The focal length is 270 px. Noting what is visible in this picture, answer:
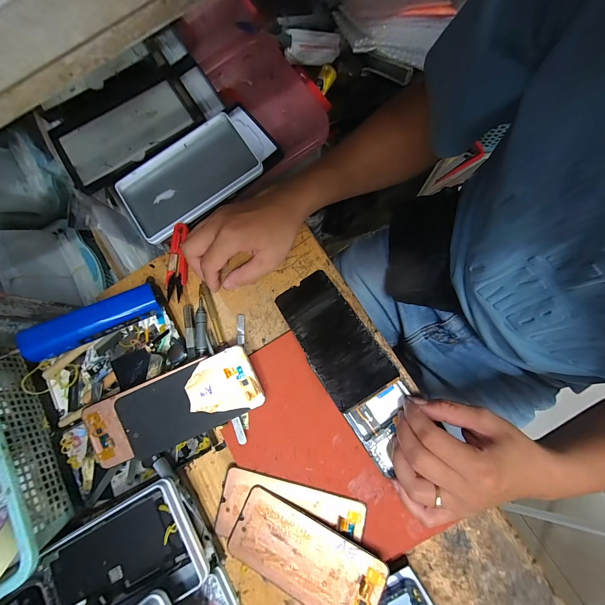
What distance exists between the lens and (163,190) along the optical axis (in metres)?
0.356

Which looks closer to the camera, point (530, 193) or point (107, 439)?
point (530, 193)

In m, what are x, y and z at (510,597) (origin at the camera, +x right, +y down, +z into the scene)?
(0.199, 0.283, 0.255)

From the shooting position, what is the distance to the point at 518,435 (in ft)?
0.784

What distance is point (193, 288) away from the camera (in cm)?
33.1

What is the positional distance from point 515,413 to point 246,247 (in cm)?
48.2

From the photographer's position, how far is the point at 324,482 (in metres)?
0.284

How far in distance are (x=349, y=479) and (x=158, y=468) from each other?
202 mm

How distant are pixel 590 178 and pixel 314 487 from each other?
1.180ft

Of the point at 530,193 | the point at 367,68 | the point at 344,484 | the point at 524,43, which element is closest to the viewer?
the point at 524,43

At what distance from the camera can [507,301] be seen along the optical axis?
316 mm

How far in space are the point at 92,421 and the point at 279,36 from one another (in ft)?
1.913

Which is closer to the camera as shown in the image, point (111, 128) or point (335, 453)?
point (335, 453)

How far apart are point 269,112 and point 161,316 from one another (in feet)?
1.084

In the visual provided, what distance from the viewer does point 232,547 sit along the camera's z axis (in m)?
0.280

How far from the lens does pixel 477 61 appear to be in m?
0.214

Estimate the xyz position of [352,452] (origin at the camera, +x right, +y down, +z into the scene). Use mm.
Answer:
(54, 162, 286)

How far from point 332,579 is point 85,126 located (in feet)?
2.011

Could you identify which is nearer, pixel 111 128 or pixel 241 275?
pixel 241 275

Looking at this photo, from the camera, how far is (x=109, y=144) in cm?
36.0

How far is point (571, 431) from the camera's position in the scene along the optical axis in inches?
11.11

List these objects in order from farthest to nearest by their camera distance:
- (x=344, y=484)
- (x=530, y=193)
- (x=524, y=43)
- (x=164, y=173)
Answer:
(x=164, y=173)
(x=344, y=484)
(x=530, y=193)
(x=524, y=43)

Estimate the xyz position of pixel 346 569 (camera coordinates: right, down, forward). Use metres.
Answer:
(0.043, 0.261, 0.260)
